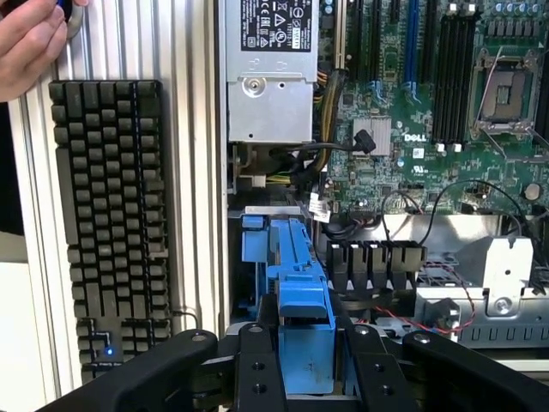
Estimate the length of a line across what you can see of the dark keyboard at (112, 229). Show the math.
True size ≈ 12.0 cm
Opposite edges: (66, 231), (166, 227)
Size in pixels = √((166 - 66)² + (231 - 227)²) = 100 px
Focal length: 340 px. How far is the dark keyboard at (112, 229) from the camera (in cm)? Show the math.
Distance from the camera = focal length · true size / size in pixels = 340 · 12.0 / 100 = 40.8 cm
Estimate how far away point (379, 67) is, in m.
0.387
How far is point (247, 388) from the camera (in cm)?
7.6
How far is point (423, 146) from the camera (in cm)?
40.6
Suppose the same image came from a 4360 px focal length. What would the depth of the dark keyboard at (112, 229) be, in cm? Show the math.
Distance from the camera = focal length · true size / size in pixels = 4360 · 12.0 / 100 = 523.2 cm
